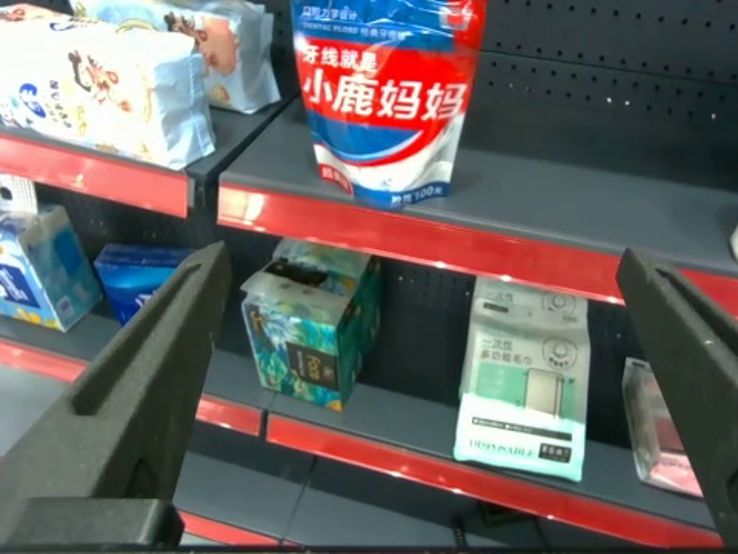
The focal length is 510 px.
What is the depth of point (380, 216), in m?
0.441
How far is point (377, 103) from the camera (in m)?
0.393
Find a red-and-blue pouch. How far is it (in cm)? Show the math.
Pixel: (391, 94)
Opposite edges: (305, 103), (468, 103)
Size in the image = 468 - 305 = 163 px
Physical size ≈ 13.2 cm
Distance = focal length × physical size / size in the image = 510 × 13.2 / 163 = 41.3 cm
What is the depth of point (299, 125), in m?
0.556
